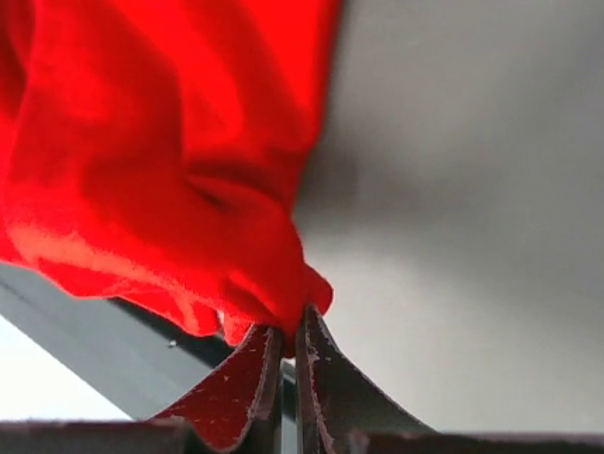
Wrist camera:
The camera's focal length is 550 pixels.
nearer item, the spot at (546, 6) vs the spot at (155, 234)	the spot at (546, 6)
depth at the spot at (594, 24)	10.4cm
the spot at (276, 198) observed depth	15.5cm
depth of the spot at (425, 288)	16.4cm
closest between the spot at (501, 419) and the spot at (537, 26)	the spot at (537, 26)
